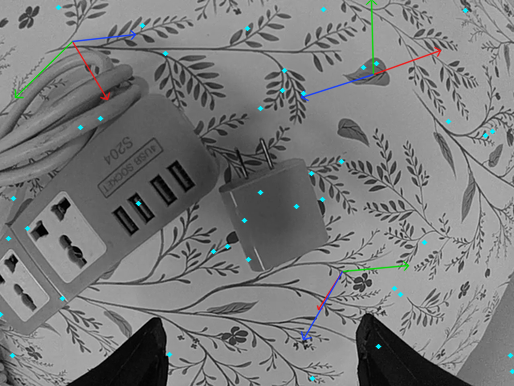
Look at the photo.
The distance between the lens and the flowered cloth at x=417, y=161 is 16.1 centimetres.
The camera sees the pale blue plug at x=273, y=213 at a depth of 12.1 centimetres.
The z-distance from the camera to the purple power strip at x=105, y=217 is 10.4 centimetres.
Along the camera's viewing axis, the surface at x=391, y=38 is 14.5 centimetres out.
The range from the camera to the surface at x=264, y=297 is 15.7 centimetres.
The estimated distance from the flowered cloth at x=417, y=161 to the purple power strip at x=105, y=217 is 18.4 centimetres.
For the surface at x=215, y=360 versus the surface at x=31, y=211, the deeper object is the surface at x=215, y=360.
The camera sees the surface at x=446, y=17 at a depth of 14.9 centimetres.
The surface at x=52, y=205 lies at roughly 9.9 centimetres from the camera.
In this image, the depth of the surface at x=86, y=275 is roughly 10.7 centimetres.
